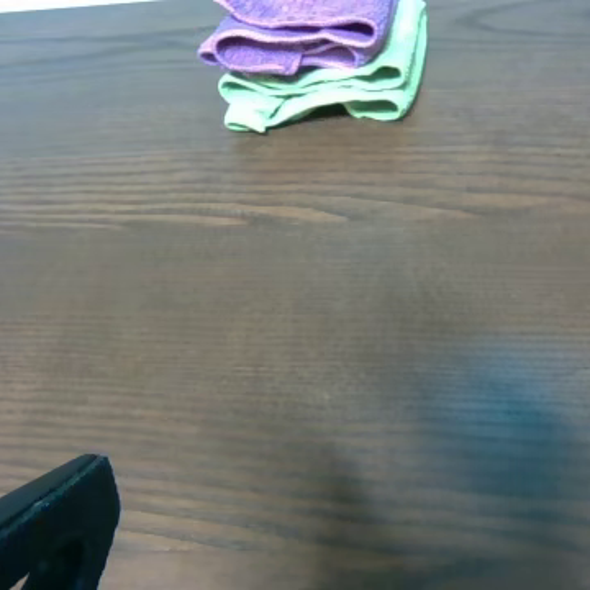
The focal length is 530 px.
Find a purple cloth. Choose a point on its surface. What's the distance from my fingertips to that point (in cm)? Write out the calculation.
Where the fingertips would meet: at (348, 484), depth ≈ 9.5 cm
Purple cloth: at (279, 35), depth ≈ 34.6 cm
Forward = object depth - fingertip depth = 34.6 - 9.5 = 25.1 cm
Right of the fingertips ≈ -4.8 cm
Down from the fingertips ≈ -20.4 cm
Total distance = √(forward² + right² + down²) = √(25.1² + (-4.8)² + (-20.4)²) = 32.7 cm
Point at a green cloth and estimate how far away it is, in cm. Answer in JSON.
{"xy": [374, 89], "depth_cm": 36.1}
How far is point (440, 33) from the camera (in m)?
0.450
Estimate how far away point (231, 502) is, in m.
0.213
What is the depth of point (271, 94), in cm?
36.8
